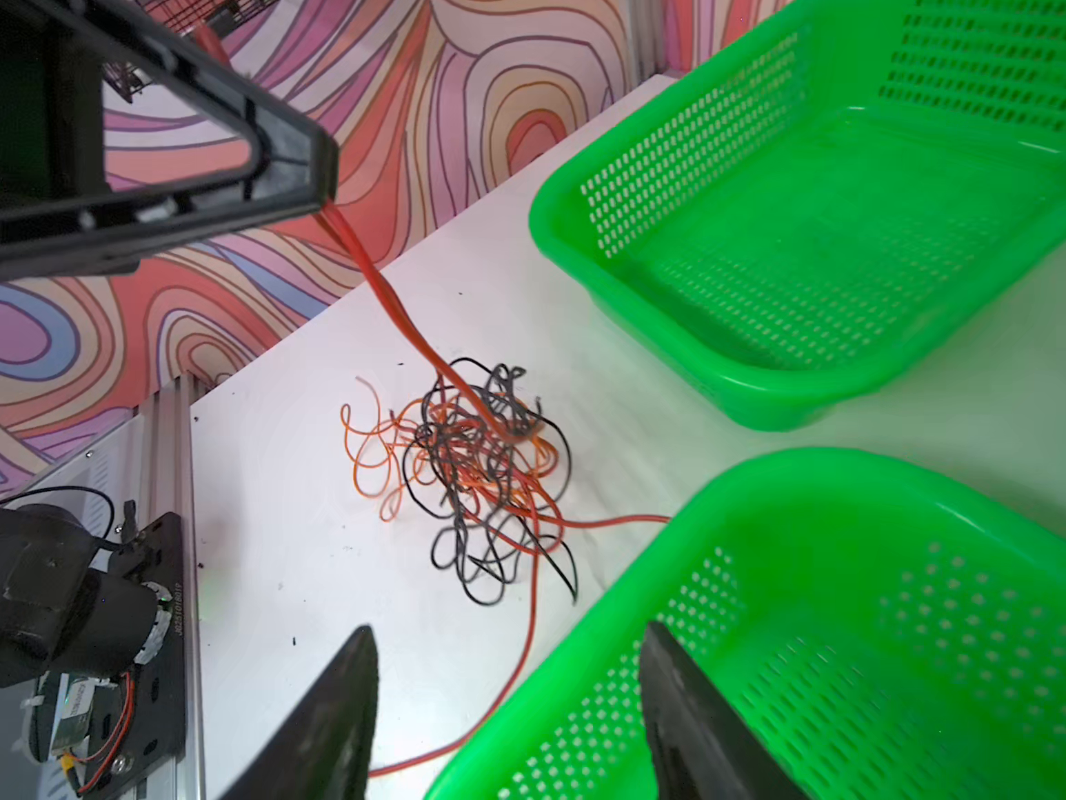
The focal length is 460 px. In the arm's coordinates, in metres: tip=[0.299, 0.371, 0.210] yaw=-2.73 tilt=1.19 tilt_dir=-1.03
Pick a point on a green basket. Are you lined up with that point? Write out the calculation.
Green basket: pixel (929, 652)
Spot straight below the gripper: (590, 720)
Gap right in the image ≈ 0.141 m
Gap up in the image ≈ 0.021 m
Image right, in the arm's axes = (cos(yaw), sin(yaw)) = (cos(-2.73), sin(-2.73)) = (-0.916, -0.400)
Image up, in the arm's axes = (-sin(yaw), cos(yaw)) = (0.400, -0.916)
Move = gap right × image right + gap up × image up = 0.141 × (-0.916, -0.400) + 0.021 × (0.400, -0.916) = (-0.121, -0.076) m
Goal = tip + move = (0.299, 0.371) + (-0.121, -0.076) = (0.178, 0.295) m
Distance to move = √((-0.121)² + (-0.076)²) = 0.143 m
Lined up (within 0.02 m)? 0.143 ≥ 0.02, so no
